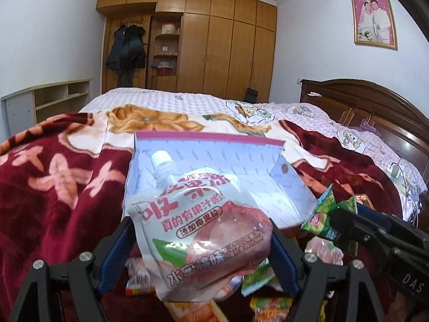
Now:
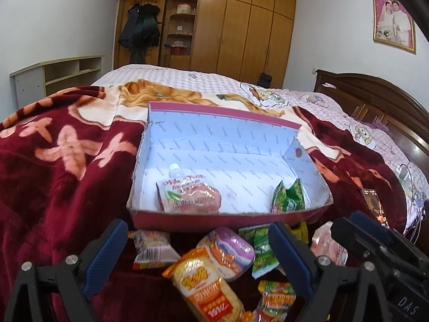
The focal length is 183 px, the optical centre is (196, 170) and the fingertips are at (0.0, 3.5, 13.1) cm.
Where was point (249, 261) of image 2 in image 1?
[239, 279]
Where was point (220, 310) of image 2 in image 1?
out of view
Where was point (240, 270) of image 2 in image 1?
[230, 289]
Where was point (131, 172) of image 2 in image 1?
[120, 201]
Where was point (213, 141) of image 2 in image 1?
[199, 165]
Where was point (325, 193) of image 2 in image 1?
[313, 205]
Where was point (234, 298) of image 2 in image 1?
[224, 319]
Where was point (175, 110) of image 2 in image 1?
[160, 137]
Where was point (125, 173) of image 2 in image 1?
[116, 202]
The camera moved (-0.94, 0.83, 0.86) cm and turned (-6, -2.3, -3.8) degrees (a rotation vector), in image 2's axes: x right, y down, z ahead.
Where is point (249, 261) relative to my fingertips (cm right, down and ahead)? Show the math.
In image 1: (239, 279)
Lens distortion: too large to triangulate
Depth ~ 16.2 cm
Right of the camera ~ 5.4 cm
Down from the camera ~ 9.2 cm
Offset = (right, down, depth) - fingertips = (5.4, 9.2, 16.2) - (0.0, 3.5, 13.1) = (5.4, 5.7, 3.1) cm
Would closing now pinch that exact spot? no
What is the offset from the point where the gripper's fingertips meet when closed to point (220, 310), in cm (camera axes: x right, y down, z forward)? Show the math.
In image 1: out of view, so can't triangulate
Depth ~ 12.1 cm
Right of the camera ~ 2.0 cm
Down from the camera ~ 12.0 cm
Offset = (right, down, depth) - fingertips = (2.0, 12.0, 12.1) - (0.0, 3.5, 13.1) = (2.0, 8.5, -1.0) cm
Would closing now pinch that exact spot? no
